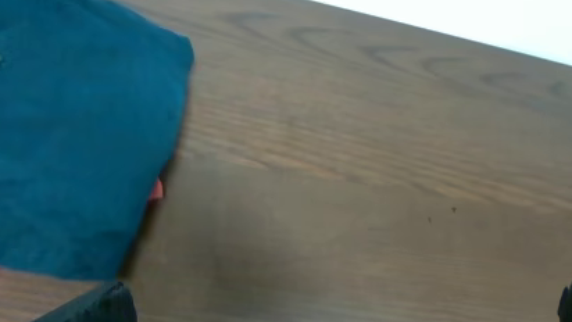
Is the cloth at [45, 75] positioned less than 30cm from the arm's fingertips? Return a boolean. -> False
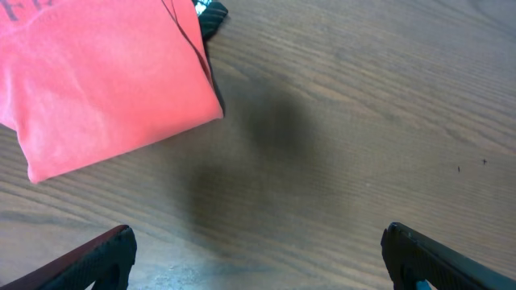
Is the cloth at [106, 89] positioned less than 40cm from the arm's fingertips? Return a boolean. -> True
